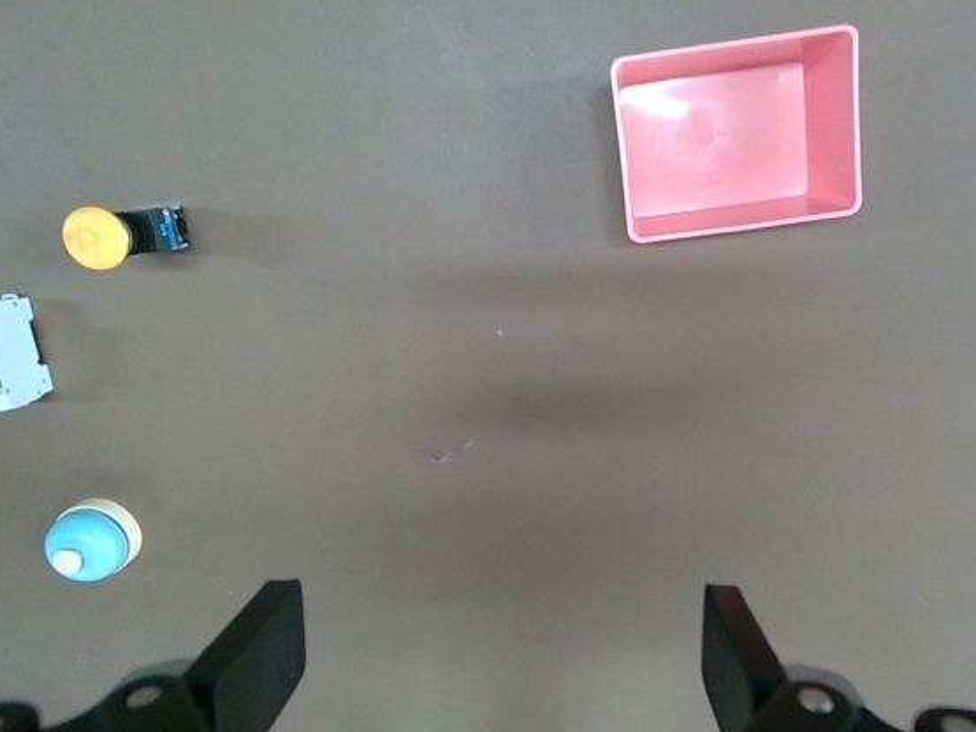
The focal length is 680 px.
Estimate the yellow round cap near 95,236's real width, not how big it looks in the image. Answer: It measures about 1.6 in.
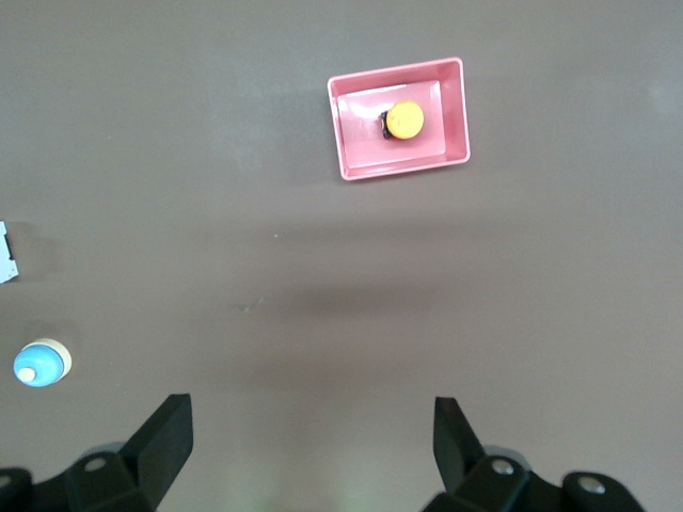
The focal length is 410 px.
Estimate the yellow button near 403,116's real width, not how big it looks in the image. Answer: It measures about 1.5 in.
